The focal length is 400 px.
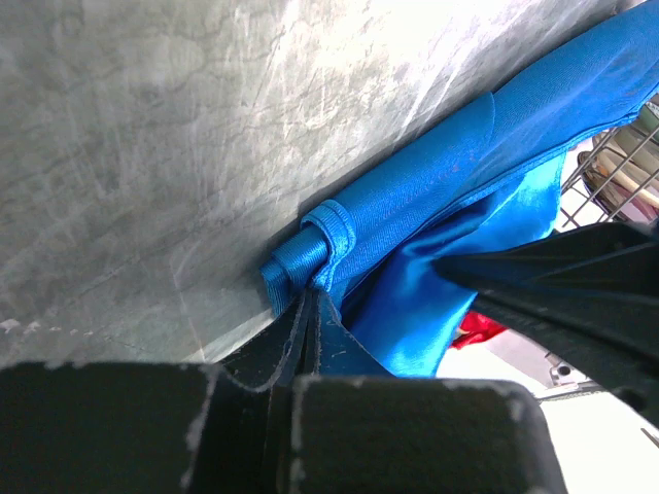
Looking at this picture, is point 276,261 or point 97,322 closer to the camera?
point 97,322

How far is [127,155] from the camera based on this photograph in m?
0.062

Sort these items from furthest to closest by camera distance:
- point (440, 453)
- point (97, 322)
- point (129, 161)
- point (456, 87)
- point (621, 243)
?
point (621, 243) > point (456, 87) > point (97, 322) > point (129, 161) > point (440, 453)

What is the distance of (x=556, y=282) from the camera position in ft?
0.500

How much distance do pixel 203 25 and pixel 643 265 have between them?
0.549 feet

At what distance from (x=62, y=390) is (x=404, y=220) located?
12.1 cm

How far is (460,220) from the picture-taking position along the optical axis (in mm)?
176

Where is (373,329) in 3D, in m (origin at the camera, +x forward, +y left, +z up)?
(0.167, -0.019, -0.033)

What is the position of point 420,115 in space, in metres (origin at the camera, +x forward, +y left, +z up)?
(0.124, -0.029, 0.041)

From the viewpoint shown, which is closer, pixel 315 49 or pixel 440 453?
pixel 440 453

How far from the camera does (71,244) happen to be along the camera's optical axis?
66 mm

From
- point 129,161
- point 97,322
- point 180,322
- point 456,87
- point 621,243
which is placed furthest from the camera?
point 621,243

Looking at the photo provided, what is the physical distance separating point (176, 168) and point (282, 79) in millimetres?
25

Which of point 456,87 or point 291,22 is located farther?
point 456,87

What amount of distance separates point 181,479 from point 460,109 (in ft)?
0.464

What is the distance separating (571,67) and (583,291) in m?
0.091

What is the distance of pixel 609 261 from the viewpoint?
0.493ft

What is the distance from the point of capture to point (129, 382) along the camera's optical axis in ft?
0.109

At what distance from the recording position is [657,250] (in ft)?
0.478

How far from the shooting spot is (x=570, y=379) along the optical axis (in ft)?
3.261

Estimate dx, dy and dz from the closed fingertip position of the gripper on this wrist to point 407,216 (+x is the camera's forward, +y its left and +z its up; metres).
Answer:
(-0.008, -0.033, 0.029)

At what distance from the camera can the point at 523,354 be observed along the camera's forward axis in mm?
1085

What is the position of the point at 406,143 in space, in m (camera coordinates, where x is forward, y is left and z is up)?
(0.132, -0.026, 0.035)

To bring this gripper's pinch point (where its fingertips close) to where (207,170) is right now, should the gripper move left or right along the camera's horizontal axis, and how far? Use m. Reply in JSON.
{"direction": "left", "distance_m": 0.017}

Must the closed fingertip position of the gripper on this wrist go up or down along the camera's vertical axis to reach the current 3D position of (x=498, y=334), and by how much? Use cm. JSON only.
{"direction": "down", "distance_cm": 21.4}

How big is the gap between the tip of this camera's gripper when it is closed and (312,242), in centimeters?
4.0

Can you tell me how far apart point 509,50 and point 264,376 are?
0.135 meters
